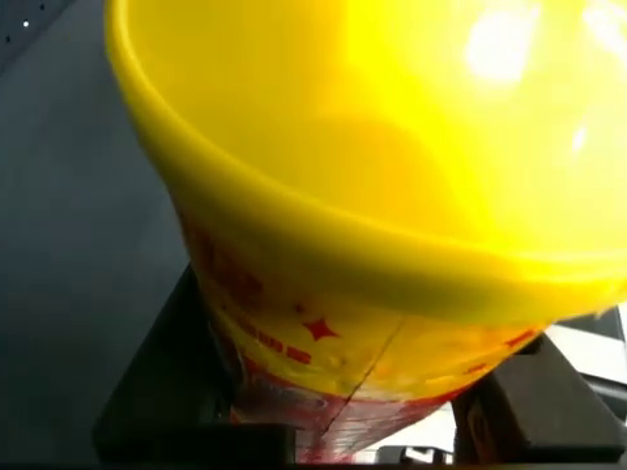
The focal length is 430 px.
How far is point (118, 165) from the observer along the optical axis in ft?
0.982

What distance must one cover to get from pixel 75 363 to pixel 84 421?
0.031 m

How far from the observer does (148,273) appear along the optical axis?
0.258 metres

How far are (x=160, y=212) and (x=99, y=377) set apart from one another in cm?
11.0

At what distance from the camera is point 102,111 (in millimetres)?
326

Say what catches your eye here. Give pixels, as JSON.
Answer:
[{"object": "yellow lid", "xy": [431, 144]}]

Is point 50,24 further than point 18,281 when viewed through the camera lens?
Yes

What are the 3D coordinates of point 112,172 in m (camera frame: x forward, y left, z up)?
(0.295, 0.141, 0.043)

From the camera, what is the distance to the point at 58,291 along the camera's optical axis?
0.241 metres

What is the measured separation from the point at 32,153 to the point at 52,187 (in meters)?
0.035

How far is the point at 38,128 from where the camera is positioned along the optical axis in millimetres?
305

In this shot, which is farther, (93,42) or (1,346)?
(93,42)

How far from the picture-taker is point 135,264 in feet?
0.852

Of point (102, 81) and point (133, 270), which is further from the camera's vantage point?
point (102, 81)

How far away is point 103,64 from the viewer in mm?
356

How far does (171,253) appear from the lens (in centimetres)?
26.8

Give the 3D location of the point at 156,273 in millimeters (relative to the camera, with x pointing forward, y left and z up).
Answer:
(259, 97, -24)

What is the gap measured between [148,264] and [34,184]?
0.324ft
